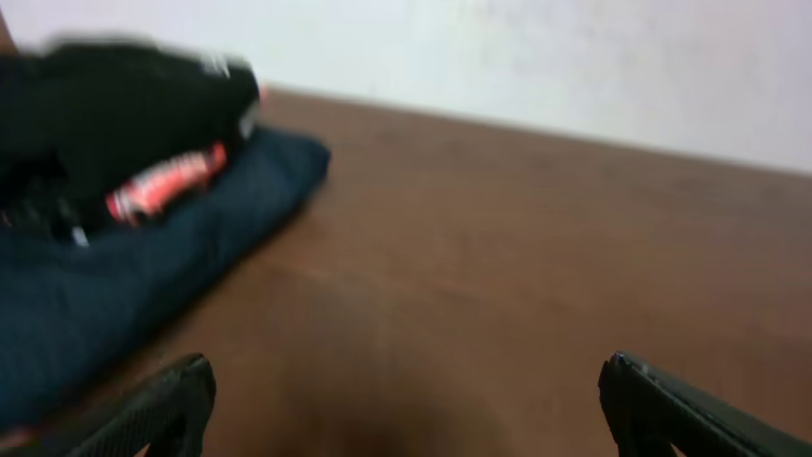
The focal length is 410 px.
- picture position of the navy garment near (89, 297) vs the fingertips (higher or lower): Higher.
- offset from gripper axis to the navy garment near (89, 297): 15.2 centimetres left, 4.3 centimetres down.
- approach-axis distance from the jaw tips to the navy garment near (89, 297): 9.0 centimetres.
